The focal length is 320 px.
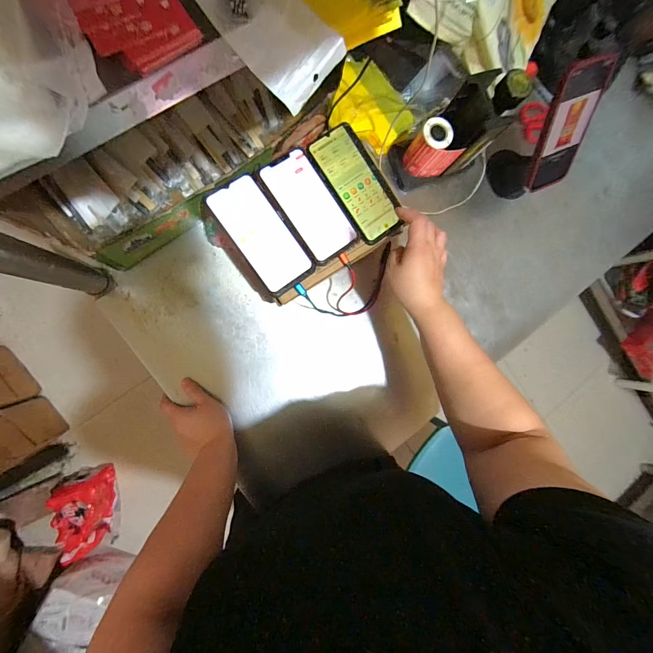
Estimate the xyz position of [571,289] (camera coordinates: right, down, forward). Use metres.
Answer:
(0.481, -0.073, 0.637)

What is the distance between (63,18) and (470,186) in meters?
0.589

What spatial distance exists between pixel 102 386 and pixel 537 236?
141.2 centimetres

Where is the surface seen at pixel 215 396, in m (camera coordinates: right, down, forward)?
(-0.177, 0.112, 0.516)

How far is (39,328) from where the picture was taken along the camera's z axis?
45.59 inches

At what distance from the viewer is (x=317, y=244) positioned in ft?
1.497

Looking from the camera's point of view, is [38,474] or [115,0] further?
[38,474]

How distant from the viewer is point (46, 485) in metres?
1.104

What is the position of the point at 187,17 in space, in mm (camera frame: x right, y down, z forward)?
(-99, -221, 232)

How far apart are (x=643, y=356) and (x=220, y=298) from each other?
1732 millimetres

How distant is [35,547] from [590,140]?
1935 mm

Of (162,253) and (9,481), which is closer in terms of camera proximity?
(162,253)

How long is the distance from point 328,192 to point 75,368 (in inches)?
47.64

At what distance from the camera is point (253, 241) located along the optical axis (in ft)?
1.439

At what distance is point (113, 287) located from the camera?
49.7 centimetres

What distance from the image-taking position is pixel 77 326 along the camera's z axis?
118.3 cm

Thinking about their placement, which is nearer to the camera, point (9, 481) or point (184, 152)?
point (184, 152)

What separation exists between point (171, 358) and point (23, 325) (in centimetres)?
103.7

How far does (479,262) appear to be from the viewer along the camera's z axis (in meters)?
0.601

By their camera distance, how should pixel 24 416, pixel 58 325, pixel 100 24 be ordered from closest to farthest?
pixel 100 24 < pixel 24 416 < pixel 58 325

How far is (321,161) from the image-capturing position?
452 mm

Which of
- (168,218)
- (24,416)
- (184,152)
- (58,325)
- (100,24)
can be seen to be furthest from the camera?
(58,325)

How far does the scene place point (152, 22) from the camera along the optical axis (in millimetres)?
226
